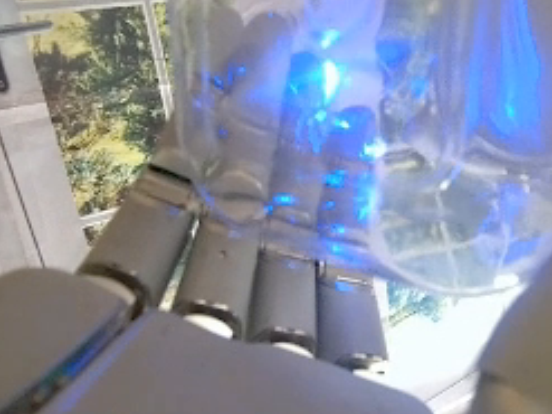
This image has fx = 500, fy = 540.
**What's the depth of the spot at x=21, y=121 in this frame? [cm]**
52 cm

**What depth does the camera see the spot at x=61, y=247 at? [cm]**
56 cm

**What's the camera's distance to the spot at x=48, y=113? [cm]**
53 cm

**Tell me the distance from the viewpoint to the spot at x=18, y=21. [cm]**
50 cm

**How far does the spot at x=56, y=72 lie from the point of view of this shot? [cm]**
52 cm

**what is distance of the spot at x=56, y=211 to the camera
[cm]**
55 cm

**The spot at x=88, y=215 — depth? [cm]**
57 cm

**What's the spatial distance between the spot at x=48, y=113 and the spot at x=18, y=21? [cm]**
8 cm

